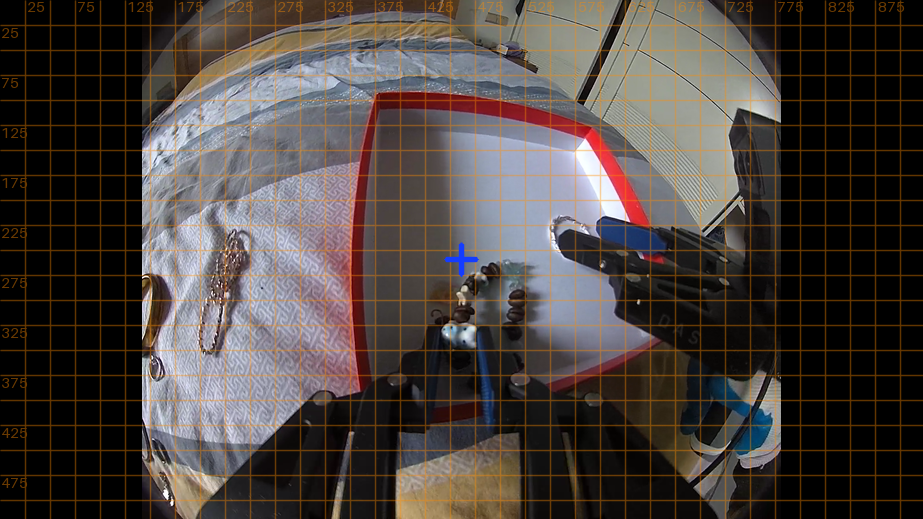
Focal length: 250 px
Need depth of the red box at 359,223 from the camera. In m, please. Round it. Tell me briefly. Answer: The camera is 0.11 m from the red box at 359,223.
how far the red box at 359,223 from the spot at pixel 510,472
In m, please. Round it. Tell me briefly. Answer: I get 0.14 m.
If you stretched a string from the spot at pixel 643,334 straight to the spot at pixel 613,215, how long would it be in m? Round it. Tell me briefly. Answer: I'd say 0.11 m.
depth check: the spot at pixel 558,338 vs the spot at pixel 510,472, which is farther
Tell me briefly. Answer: I'd go with the spot at pixel 558,338.
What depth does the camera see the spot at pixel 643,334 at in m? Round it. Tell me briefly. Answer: I'd estimate 0.14 m.
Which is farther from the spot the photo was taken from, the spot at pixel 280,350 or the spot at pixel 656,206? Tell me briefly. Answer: The spot at pixel 656,206 lies farther out.
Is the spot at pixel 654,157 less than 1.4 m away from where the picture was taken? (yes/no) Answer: yes
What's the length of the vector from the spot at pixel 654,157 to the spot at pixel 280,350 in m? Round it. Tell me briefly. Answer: About 1.28 m apart.
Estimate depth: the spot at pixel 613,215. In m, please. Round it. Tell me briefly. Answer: Its depth is about 0.18 m.
